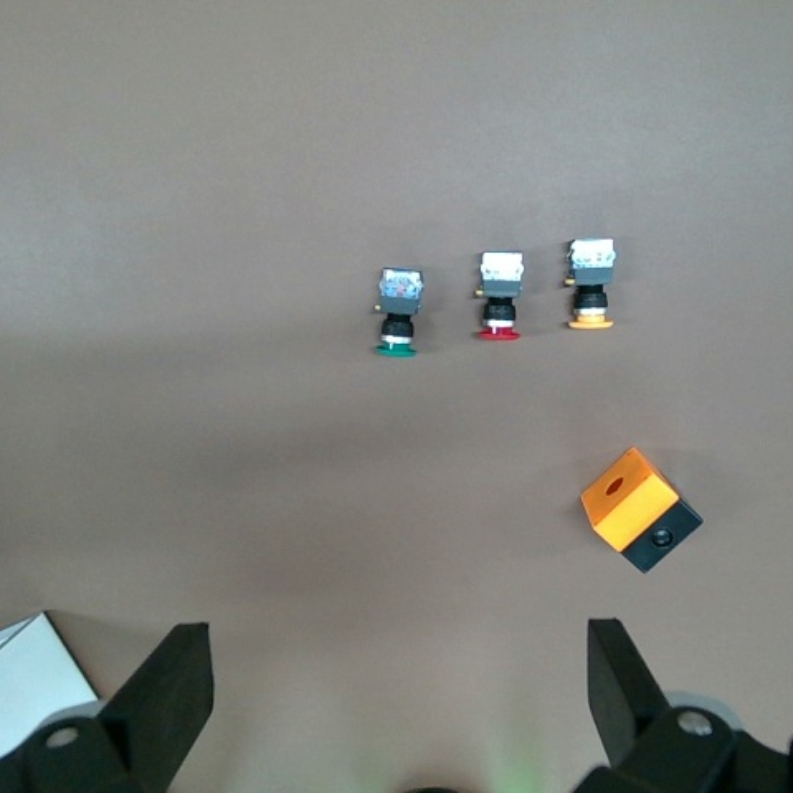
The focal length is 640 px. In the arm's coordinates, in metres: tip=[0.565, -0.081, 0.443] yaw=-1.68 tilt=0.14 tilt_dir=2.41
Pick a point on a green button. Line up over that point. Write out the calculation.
Green button: at (395, 313)
Spot straight below the gripper: (464, 353)
Offset right in the image ~ -0.060 m
Offset up in the image ~ 0.040 m
Image right, in the arm's axes = (cos(yaw), sin(yaw)) = (cos(-1.68), sin(-1.68)) = (-0.109, -0.994)
Image up, in the arm's axes = (-sin(yaw), cos(yaw)) = (0.994, -0.109)
Move = offset right * image right + offset up * image up = -0.060 * (-0.109, -0.994) + 0.040 * (0.994, -0.109) = (0.046, 0.055) m
Goal = tip + move = (0.565, -0.081) + (0.046, 0.055) = (0.611, -0.026) m
Length of the move = sqrt(0.046**2 + 0.055**2) = 0.072 m
Lined up before the move (within 0.02 m)? 0.072 >= 0.02, so no
